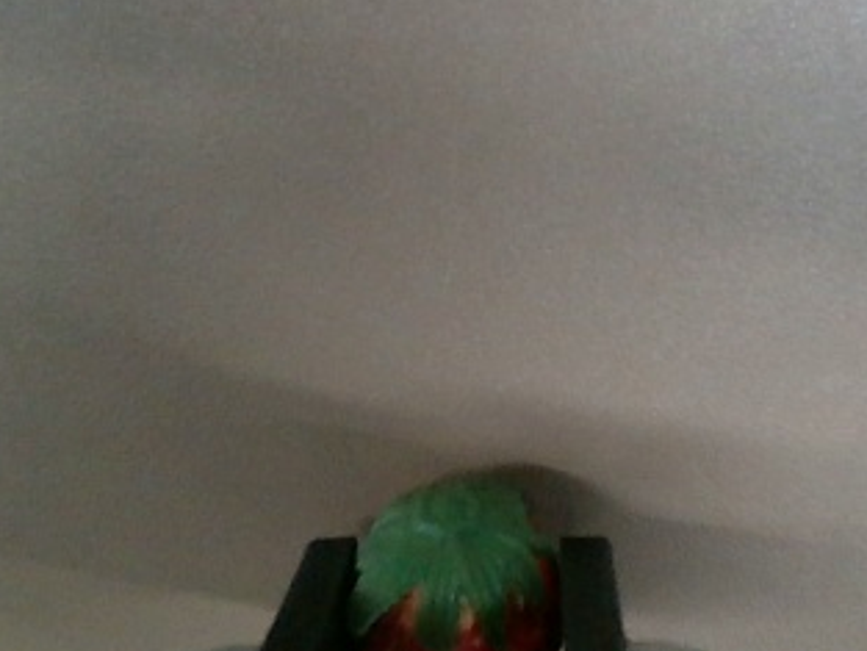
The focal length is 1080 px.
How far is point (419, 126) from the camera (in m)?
0.140
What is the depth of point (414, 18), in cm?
13.6
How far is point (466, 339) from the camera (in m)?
0.150
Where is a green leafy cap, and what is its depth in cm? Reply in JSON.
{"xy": [458, 538], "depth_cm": 14.4}
